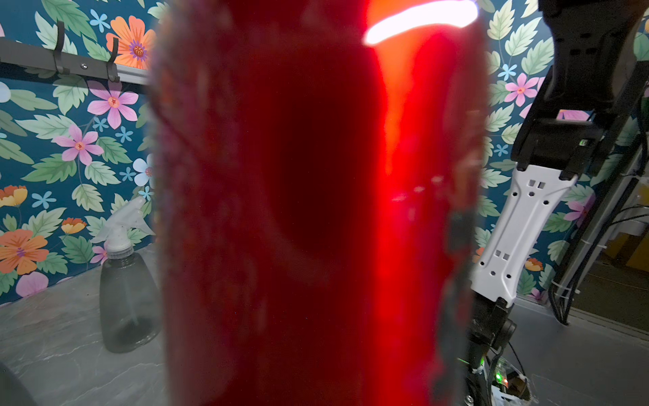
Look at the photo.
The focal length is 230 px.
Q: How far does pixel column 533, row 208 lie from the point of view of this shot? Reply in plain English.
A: 0.310 meters.
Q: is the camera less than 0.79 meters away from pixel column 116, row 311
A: Yes
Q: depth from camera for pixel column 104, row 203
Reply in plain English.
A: 0.528 meters.
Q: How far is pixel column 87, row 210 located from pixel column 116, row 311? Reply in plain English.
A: Roughly 0.292 meters.
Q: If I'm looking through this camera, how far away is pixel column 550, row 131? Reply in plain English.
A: About 0.301 meters.
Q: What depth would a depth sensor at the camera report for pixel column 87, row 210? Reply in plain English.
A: About 0.503 meters from the camera.
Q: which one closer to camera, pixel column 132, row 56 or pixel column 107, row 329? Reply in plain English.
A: Pixel column 107, row 329 sits closer.
